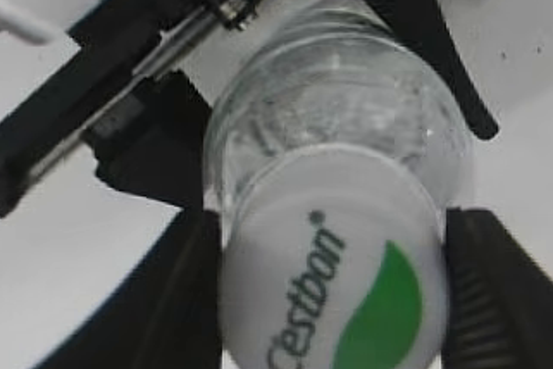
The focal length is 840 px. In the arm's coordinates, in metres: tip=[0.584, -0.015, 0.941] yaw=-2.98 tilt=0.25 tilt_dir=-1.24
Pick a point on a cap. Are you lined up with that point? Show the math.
Cap: at (331, 300)
Where the gripper would land: (335, 275)
Offset right in the image ≈ 0.000 m
Offset up in the image ≈ 0.003 m
Image right, in the arm's axes = (cos(yaw), sin(yaw)) = (cos(-2.98), sin(-2.98)) = (-0.987, -0.161)
Image up, in the arm's axes = (-sin(yaw), cos(yaw)) = (0.161, -0.987)
Move = offset right * image right + offset up * image up = 0.000 * (-0.987, -0.161) + 0.003 * (0.161, -0.987) = (0.000, -0.003) m
Target = tip + move = (0.584, -0.015) + (0.000, -0.003) = (0.584, -0.018) m
Distance to move = sqrt(0.000^2 + (-0.003)^2) = 0.003 m
Lined up (within 0.02 m)? 0.003 < 0.02, so yes
